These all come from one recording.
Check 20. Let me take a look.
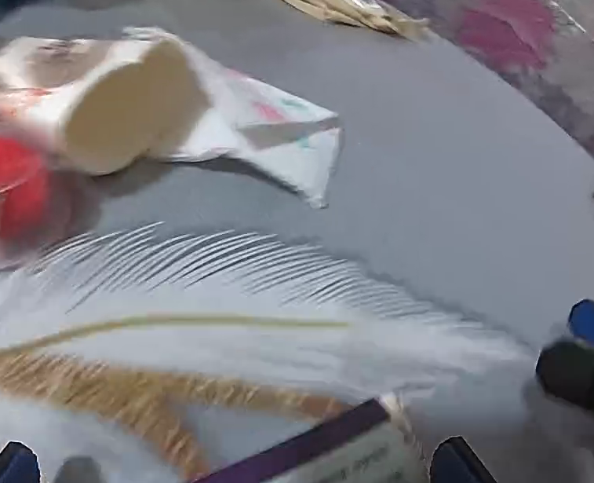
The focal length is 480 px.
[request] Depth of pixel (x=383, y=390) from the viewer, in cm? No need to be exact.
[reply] 16
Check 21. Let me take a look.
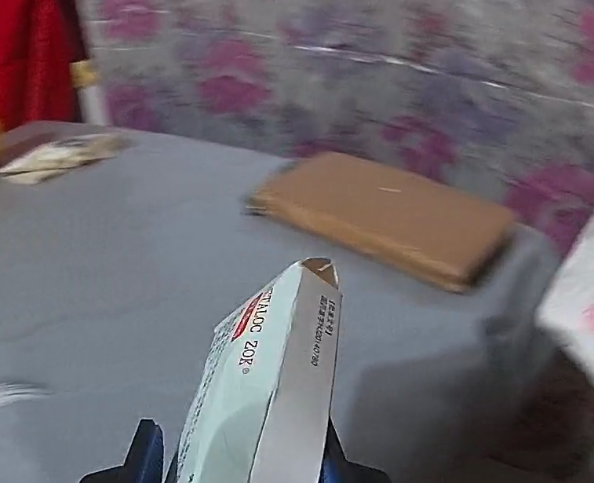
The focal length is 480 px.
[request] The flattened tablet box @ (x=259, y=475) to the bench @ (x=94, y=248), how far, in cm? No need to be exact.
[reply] 29
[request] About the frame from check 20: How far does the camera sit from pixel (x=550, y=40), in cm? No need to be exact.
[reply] 48
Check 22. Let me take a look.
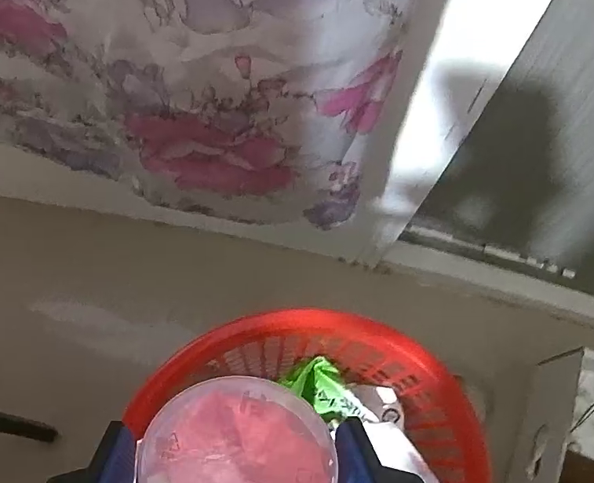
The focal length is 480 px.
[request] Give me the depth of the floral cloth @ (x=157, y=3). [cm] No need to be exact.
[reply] 19
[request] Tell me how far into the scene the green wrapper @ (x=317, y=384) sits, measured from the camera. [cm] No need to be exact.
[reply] 29
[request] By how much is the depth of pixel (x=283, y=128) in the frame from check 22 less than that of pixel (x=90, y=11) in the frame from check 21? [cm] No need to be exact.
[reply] 39
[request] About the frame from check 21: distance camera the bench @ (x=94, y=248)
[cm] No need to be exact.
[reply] 33
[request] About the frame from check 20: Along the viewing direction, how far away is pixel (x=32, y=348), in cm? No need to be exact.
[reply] 13
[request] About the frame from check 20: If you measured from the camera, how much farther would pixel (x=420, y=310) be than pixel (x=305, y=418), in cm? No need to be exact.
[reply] 5
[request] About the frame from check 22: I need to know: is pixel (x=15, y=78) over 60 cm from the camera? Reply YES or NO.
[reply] NO
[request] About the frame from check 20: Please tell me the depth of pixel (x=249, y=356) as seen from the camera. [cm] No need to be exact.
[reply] 15
